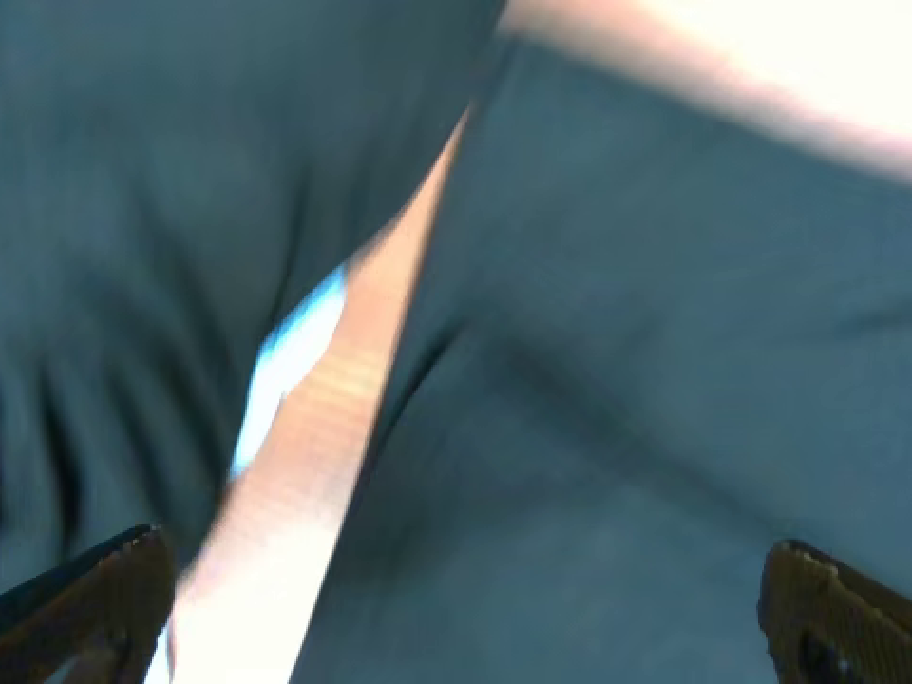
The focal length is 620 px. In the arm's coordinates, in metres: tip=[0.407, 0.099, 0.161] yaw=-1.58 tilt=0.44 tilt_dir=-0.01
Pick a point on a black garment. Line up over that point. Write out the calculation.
Black garment: pixel (738, 354)
Going straight down, the gripper lands at: (468, 417)
Error right in the image ≈ 0.112 m
Error up in the image ≈ 0.028 m
Image right, in the arm's axes = (cos(yaw), sin(yaw)) = (cos(-1.58), sin(-1.58)) = (-0.009, -1.000)
Image up, in the arm's axes = (-sin(yaw), cos(yaw)) = (1.000, -0.009)
Move = error right × image right + error up × image up = 0.112 × (-0.009, -1.000) + 0.028 × (1.000, -0.009) = (0.027, -0.112) m
Target = tip + move = (0.407, 0.099) + (0.027, -0.112) = (0.434, -0.013) m
Distance to move = √(0.027² + (-0.112)²) = 0.115 m
Already lined up (within 0.02 m)? 0.115 ≥ 0.02, so no
